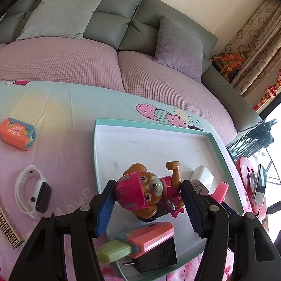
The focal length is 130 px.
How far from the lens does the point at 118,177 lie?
0.592ft

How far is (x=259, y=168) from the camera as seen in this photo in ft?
1.14

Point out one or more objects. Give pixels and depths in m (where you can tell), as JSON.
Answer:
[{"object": "pink cloth", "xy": [68, 172], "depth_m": 0.155}, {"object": "orange case", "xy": [16, 134]}]

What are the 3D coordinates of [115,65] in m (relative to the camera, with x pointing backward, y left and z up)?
(-0.461, 0.102, 0.297)

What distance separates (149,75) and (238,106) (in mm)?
709

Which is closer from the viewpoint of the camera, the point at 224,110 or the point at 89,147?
the point at 89,147

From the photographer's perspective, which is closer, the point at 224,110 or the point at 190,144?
the point at 190,144

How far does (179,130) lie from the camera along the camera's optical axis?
27.2 cm

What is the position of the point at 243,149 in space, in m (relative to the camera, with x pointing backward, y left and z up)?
(-1.421, -1.419, -0.103)

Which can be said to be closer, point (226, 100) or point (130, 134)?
point (130, 134)

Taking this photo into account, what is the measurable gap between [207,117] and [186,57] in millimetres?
438

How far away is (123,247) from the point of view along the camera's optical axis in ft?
0.28

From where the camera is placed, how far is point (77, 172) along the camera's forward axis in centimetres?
16.1

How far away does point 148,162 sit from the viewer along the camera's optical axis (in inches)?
8.55

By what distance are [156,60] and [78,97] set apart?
0.57 metres

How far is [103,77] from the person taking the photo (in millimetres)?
353

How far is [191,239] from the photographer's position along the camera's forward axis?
6.32 inches

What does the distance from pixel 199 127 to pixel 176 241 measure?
1.030 feet
